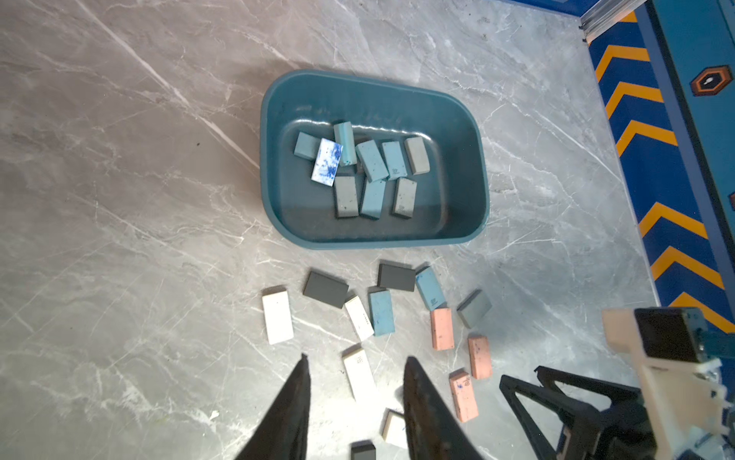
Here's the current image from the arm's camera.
Q: From the camera's view, does the gripper sit left or right of the storage box seen at (373, 81)? Answer in JSON.
A: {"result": "left"}
Q: Quick one: in the image, is the white eraser seen at (360, 378) down or up from the storage box seen at (373, 81)? Answer in JSON.
A: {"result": "down"}
Q: Would the gripper fingertips overshoot the white eraser seen at (360, 378) given a forward move of 2 inches? Answer in JSON.
A: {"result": false}
